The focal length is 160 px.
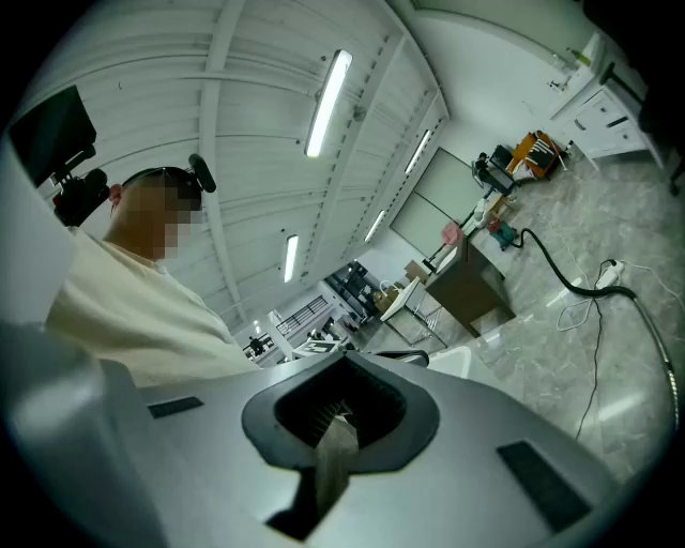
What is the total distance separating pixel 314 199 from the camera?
265.4 centimetres

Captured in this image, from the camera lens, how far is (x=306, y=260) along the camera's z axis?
3.935 m

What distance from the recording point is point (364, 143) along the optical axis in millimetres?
2449

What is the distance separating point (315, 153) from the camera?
1.563 metres

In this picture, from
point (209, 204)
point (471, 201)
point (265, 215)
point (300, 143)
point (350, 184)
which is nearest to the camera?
point (209, 204)

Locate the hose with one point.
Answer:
(556,268)

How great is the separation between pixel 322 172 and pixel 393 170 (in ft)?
7.208

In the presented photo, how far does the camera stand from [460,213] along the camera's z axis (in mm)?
4560

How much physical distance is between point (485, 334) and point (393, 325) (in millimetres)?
1069

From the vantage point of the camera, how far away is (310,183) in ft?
7.673

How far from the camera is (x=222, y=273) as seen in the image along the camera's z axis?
2128 mm

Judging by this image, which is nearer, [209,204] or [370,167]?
[209,204]

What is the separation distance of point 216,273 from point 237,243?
0.551 meters

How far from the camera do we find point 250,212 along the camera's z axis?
192.7 cm

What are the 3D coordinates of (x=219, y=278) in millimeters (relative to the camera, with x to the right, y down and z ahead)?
(-1915, 63, 2157)

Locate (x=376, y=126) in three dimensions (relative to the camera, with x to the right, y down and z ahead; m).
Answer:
(0.584, -2.661, 2.287)

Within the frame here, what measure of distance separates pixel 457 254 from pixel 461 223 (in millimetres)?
4757

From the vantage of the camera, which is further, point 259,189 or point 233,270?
point 233,270
